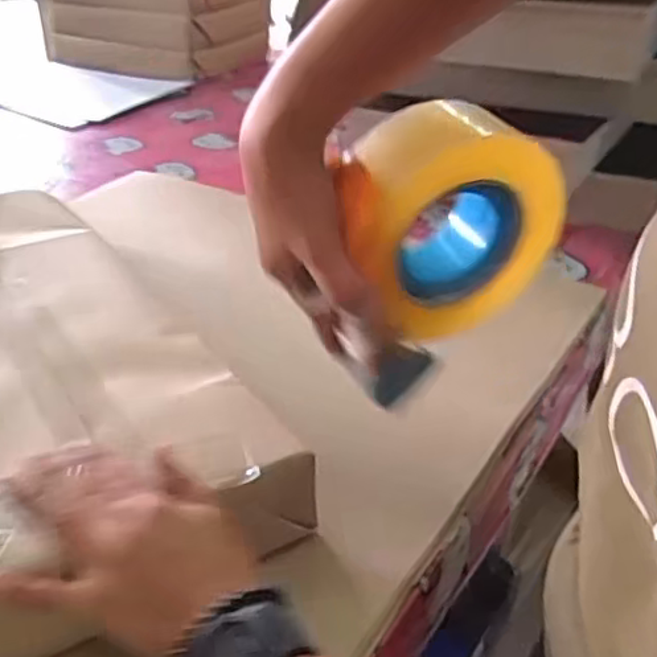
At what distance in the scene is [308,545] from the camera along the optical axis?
460mm

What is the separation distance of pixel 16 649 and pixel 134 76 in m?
1.296

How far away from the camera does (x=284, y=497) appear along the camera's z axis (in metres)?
0.450

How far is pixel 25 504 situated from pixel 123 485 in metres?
0.052

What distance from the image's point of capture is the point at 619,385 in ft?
0.918

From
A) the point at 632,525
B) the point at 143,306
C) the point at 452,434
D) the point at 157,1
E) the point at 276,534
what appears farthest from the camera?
the point at 157,1

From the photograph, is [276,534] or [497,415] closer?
[276,534]

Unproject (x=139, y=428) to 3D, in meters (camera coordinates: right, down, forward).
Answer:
(-0.117, 0.062, 0.454)

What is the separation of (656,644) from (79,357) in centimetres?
39.4

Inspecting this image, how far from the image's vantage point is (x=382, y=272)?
1.278ft

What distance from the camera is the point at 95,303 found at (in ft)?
1.917

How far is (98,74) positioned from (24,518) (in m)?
1.281

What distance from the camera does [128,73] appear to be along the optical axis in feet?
4.789

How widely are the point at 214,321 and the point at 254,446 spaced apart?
0.146m

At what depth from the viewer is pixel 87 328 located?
554mm

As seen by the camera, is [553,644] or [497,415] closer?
[553,644]

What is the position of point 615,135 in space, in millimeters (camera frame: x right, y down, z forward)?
(324, -219, 909)

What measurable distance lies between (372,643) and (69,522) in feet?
0.587

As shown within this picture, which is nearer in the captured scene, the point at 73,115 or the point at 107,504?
the point at 107,504

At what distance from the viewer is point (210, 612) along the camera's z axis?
1.123 ft

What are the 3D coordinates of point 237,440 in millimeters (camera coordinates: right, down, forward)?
(-56, 69, 454)

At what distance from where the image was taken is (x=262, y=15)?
1464 millimetres

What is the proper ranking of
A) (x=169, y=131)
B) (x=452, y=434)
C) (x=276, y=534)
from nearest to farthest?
(x=276, y=534) < (x=452, y=434) < (x=169, y=131)
